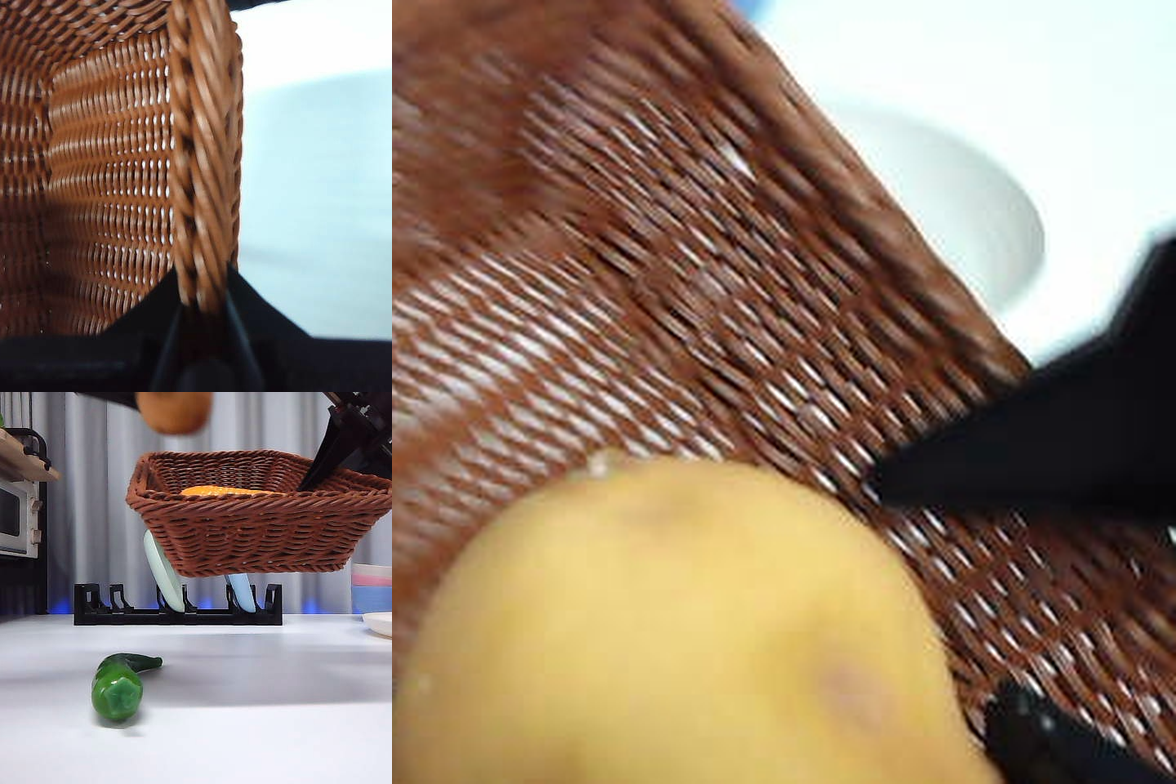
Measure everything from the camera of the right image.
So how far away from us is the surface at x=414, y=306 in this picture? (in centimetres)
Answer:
30.0 centimetres
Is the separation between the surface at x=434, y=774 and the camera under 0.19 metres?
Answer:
Yes
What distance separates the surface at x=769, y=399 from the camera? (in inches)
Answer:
12.1 inches
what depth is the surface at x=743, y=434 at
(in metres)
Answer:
0.307 metres
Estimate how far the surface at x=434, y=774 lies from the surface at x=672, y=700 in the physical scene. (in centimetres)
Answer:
2.1 centimetres
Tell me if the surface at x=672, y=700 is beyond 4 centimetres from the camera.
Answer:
Yes
